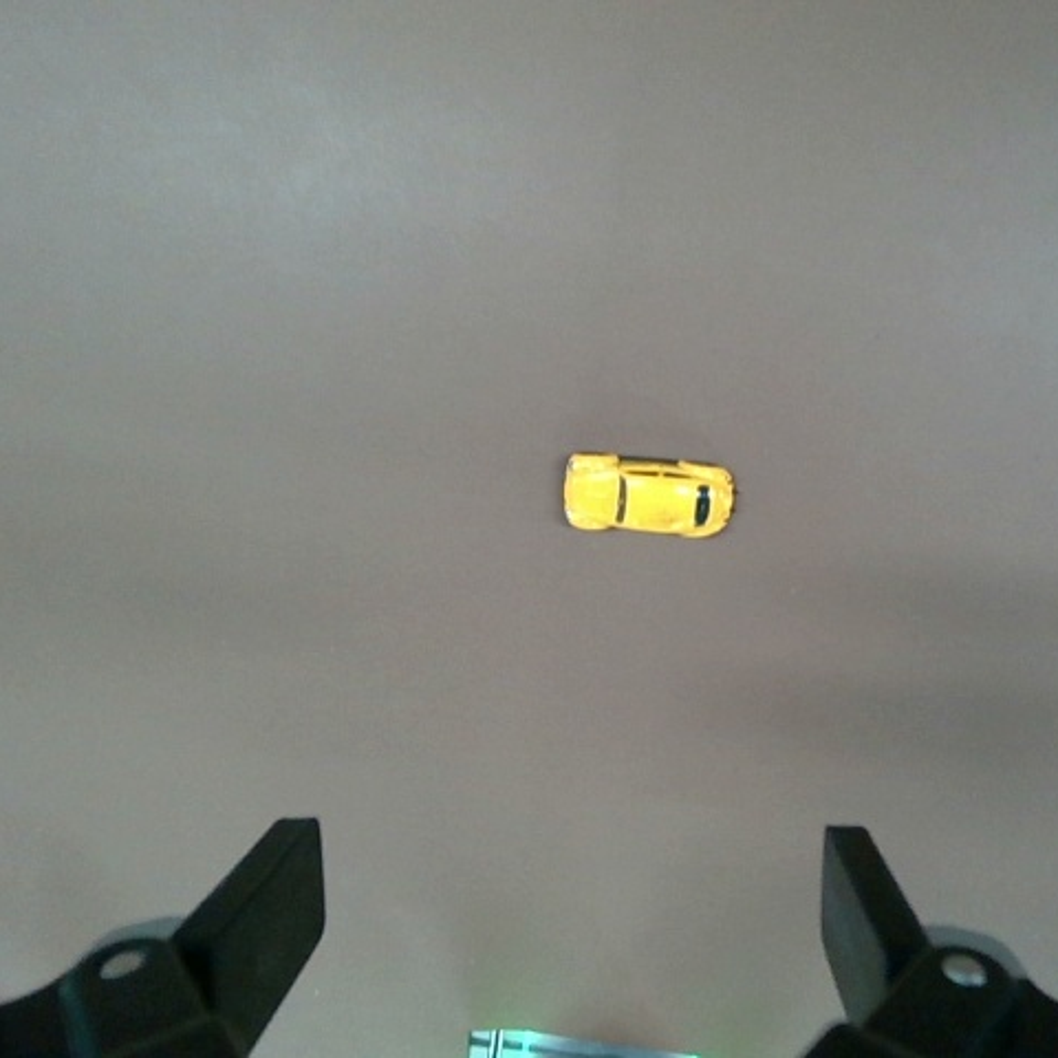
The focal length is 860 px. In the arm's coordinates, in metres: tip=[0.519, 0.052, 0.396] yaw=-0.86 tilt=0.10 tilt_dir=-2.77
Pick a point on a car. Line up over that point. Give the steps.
Car: at (649, 492)
Going straight down, the gripper lands at: (631, 506)
Gap right in the picture ~ 0.011 m
Gap up in the picture ~ 0.009 m
Picture right, in the arm's axes = (cos(yaw), sin(yaw)) = (cos(-0.86), sin(-0.86)) = (0.652, -0.758)
Picture up, in the arm's axes = (-sin(yaw), cos(yaw)) = (0.758, 0.652)
Move = gap right * picture right + gap up * picture up = 0.011 * (0.652, -0.758) + 0.009 * (0.758, 0.652) = (0.014, -0.002) m
Goal = tip + move = (0.519, 0.052) + (0.014, -0.002) = (0.533, 0.050) m
Distance to move = sqrt(0.014**2 + (-0.002)**2) = 0.014 m
Lined up before the move (within 0.02 m)? 0.014 < 0.02, so yes
